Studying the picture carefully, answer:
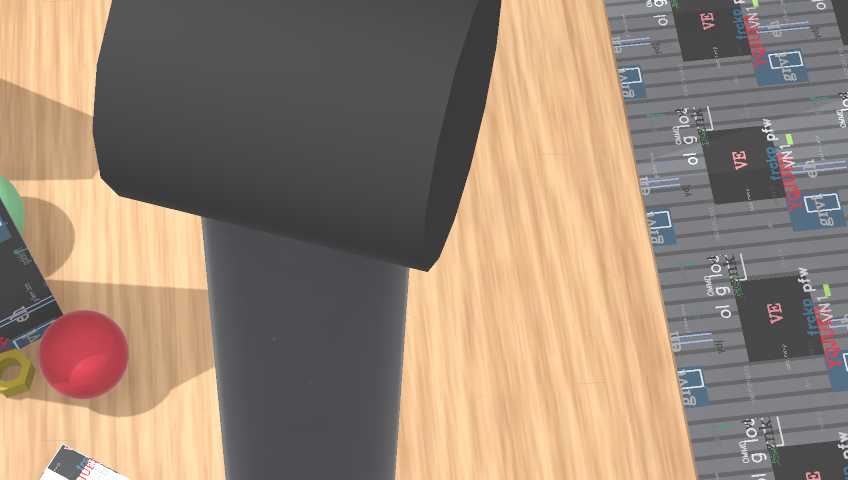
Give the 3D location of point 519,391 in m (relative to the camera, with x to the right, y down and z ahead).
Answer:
(0.062, 0.098, 1.010)

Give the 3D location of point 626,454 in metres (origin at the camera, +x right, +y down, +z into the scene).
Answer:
(0.128, 0.136, 0.990)

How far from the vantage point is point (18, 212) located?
102.7 cm

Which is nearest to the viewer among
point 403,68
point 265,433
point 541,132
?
point 403,68

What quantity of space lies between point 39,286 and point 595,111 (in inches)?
15.80

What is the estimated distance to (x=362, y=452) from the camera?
2.014ft

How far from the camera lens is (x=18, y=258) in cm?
93.7

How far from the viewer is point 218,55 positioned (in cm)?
45.5

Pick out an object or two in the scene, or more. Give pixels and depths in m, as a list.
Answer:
- ball (83, 354): 0.967 m

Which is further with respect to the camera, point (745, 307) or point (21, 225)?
point (745, 307)

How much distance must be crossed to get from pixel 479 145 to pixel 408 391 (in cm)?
19.0

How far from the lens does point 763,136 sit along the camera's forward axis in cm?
204.3

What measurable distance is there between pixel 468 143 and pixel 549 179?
1.861 ft

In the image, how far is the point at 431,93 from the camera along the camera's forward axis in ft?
1.464

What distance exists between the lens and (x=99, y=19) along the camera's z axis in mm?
1144

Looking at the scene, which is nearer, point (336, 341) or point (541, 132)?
point (336, 341)

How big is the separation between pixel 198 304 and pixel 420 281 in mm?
149

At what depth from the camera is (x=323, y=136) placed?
0.453m
